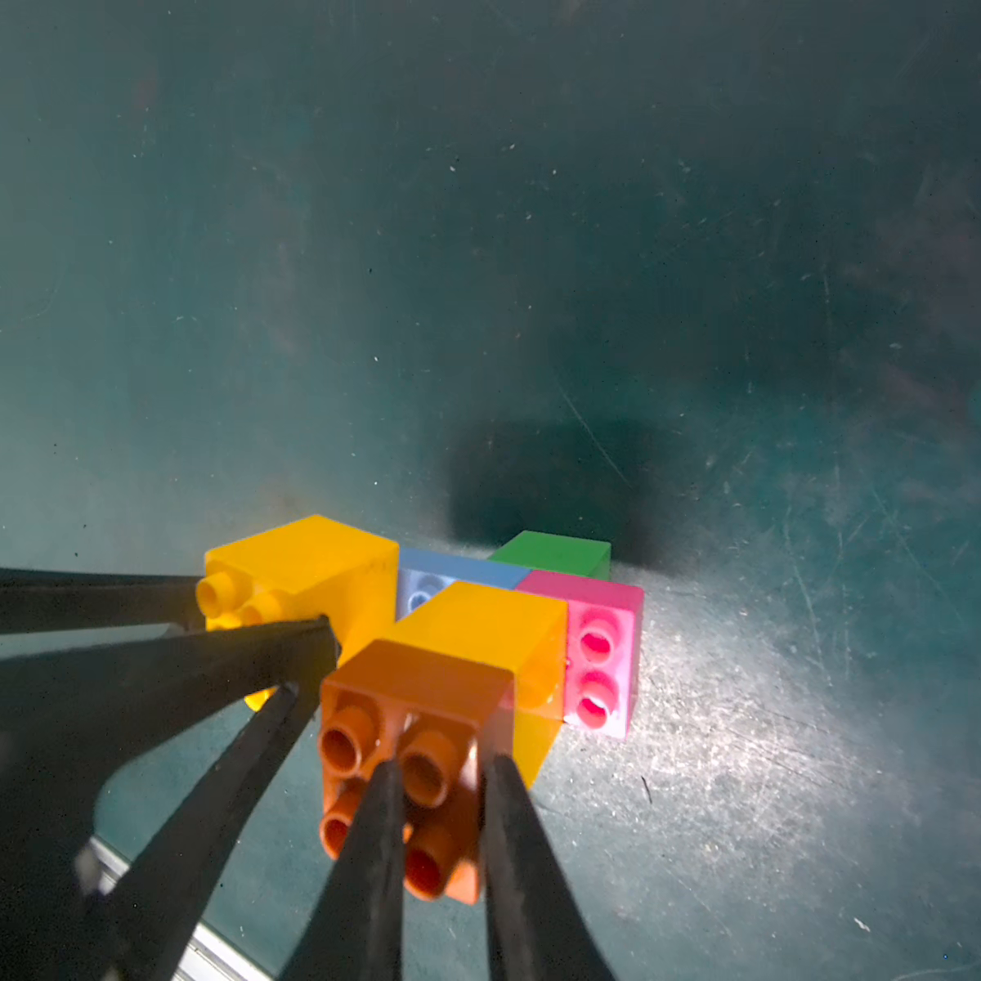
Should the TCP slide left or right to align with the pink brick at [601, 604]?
Right
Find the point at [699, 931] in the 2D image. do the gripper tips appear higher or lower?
Higher
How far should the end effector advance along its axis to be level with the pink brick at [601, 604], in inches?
Around 1.6 inches
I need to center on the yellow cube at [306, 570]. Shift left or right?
Left
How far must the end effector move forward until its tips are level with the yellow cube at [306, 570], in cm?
Around 5.1 centimeters
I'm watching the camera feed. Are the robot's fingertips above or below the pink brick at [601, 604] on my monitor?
Below
